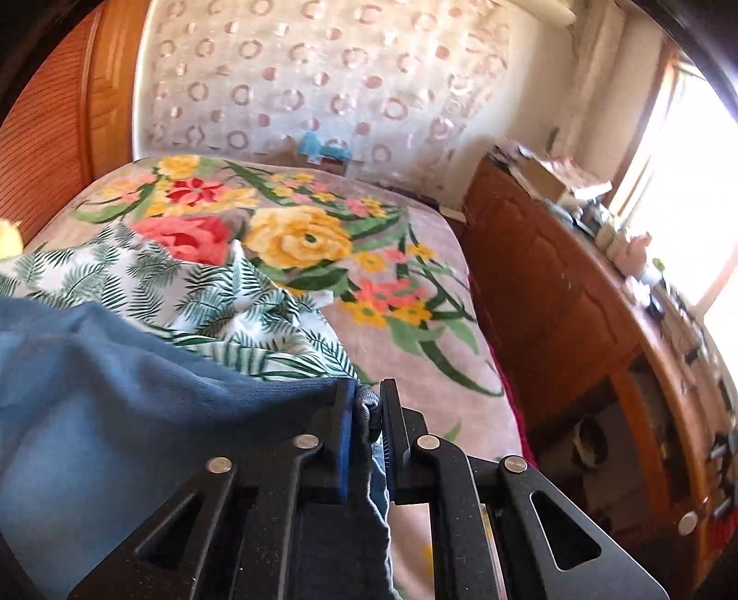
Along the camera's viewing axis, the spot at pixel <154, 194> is 66.3 centimeters out.
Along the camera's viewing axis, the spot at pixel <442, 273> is 77.2 centimeters out.
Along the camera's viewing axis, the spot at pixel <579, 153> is 108.0 centimeters out.
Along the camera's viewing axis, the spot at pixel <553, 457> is 84.2 centimeters out.
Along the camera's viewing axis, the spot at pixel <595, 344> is 71.6 centimeters out.
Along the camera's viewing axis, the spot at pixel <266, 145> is 141.6 centimeters out.
